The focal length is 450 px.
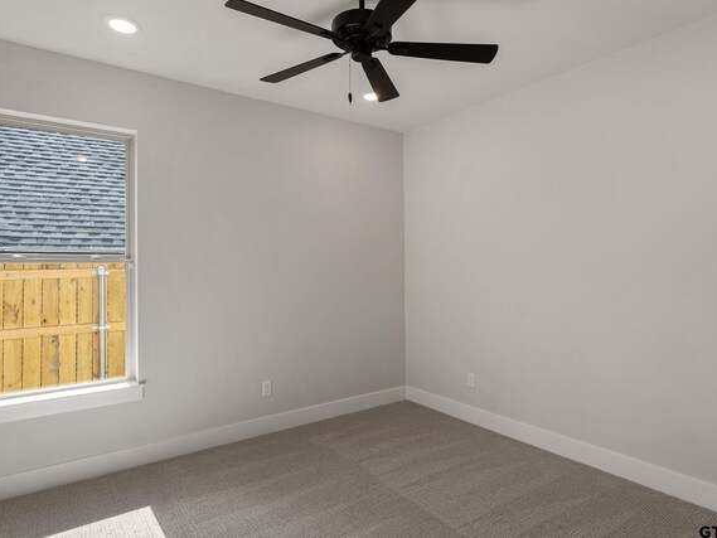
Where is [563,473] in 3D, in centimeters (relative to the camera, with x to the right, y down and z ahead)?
(130, 129, 283)

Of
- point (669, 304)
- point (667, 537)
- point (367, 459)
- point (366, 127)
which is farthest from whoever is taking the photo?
point (366, 127)

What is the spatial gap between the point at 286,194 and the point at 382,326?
5.05ft

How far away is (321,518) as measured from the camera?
2.37 m

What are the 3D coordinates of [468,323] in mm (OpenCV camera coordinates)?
(930, 460, 3796)

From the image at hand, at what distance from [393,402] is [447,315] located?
1.03m

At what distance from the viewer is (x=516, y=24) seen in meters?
2.44

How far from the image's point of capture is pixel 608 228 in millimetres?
2838

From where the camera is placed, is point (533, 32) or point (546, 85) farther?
point (546, 85)

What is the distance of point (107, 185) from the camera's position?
9.79ft

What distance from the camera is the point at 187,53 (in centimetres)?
274

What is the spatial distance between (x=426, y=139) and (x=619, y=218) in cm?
192

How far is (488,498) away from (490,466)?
0.41 metres

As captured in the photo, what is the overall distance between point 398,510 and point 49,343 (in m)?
2.36

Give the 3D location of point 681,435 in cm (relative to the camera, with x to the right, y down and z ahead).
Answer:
(183, 94, 253)

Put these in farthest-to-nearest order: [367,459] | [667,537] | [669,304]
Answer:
[367,459], [669,304], [667,537]

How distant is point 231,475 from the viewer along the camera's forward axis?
285 centimetres

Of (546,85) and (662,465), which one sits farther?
(546,85)

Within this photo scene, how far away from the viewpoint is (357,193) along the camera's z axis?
4090mm

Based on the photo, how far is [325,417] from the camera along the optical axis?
12.6 ft

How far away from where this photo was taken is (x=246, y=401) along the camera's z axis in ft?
11.3

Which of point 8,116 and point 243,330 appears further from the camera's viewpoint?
point 243,330

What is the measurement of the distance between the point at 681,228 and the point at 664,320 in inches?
21.0
